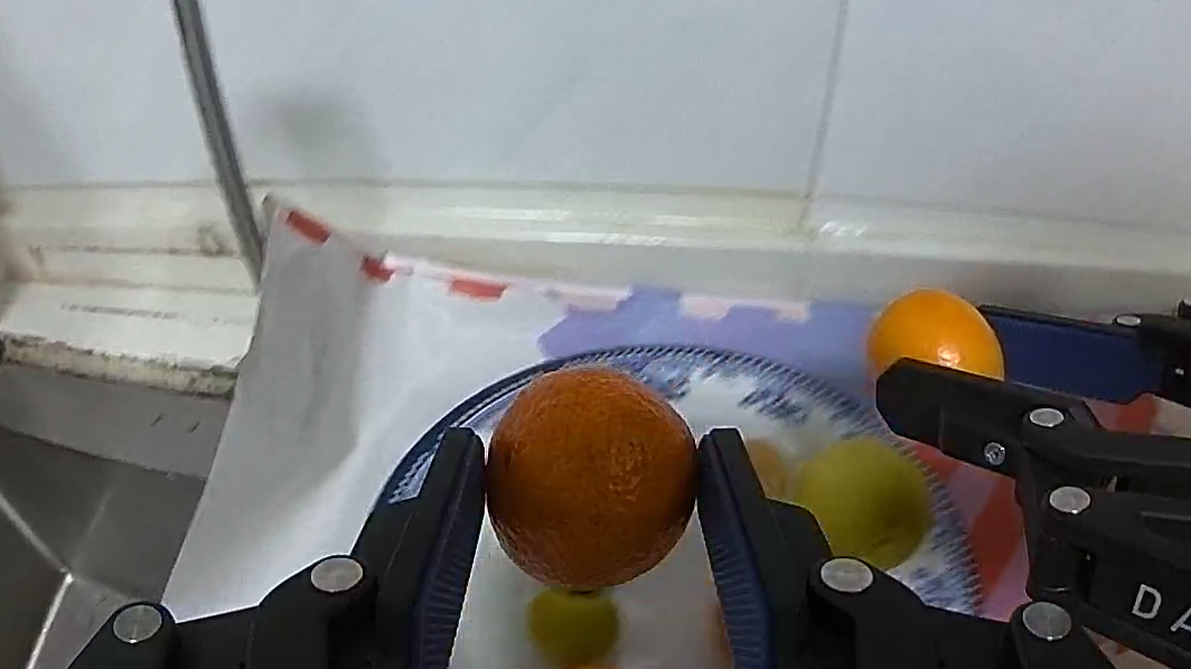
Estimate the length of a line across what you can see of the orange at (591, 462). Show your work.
Actual size ≈ 4.0 cm
Opposite edges: (591, 368), (591, 590)
Size in pixels = 590 - 368 = 222 px
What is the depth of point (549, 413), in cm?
11.5
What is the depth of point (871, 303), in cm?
32.4
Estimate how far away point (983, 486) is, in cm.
24.9
